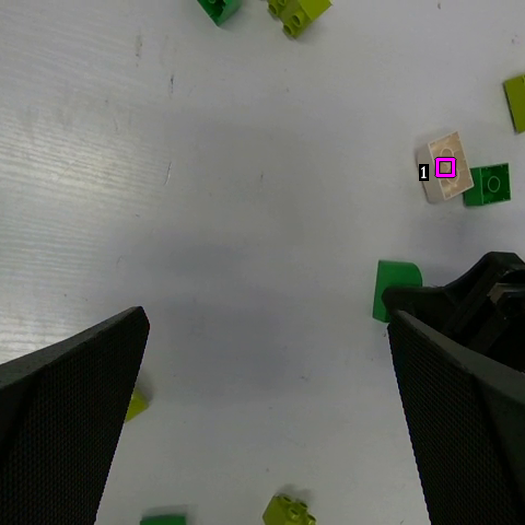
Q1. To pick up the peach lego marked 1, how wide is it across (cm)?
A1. 3.7 cm

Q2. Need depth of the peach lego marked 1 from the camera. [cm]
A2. 33.2 cm

